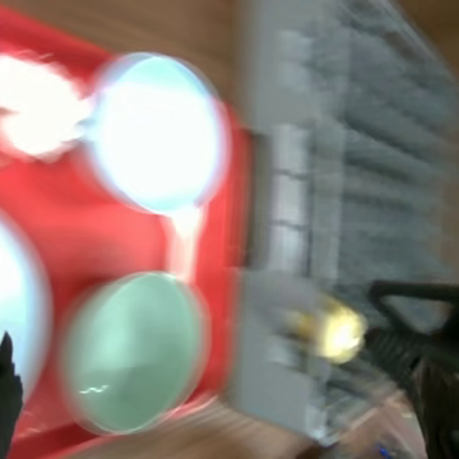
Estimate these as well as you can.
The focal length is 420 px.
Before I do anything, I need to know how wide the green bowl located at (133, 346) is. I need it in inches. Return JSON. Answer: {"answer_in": 4.4}
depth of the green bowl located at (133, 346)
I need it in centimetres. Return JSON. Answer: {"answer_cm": 35.1}
